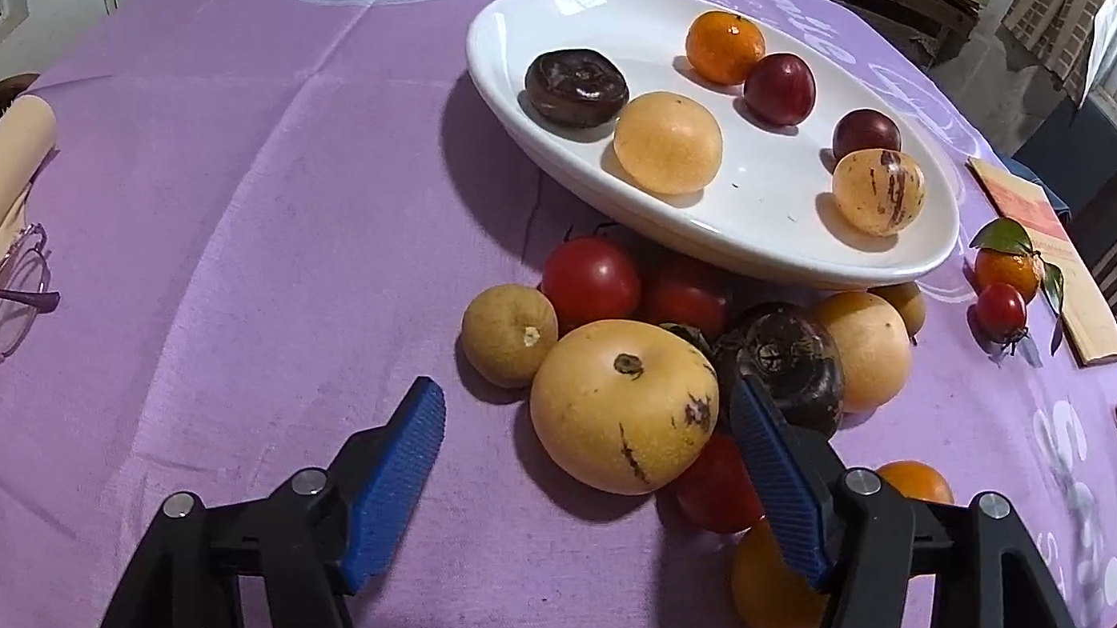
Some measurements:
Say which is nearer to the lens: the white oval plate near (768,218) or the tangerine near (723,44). white oval plate
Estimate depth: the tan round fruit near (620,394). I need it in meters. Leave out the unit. 0.105
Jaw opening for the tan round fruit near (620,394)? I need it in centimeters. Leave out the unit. 4.3
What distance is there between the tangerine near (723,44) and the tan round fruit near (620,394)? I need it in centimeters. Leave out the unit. 22.4
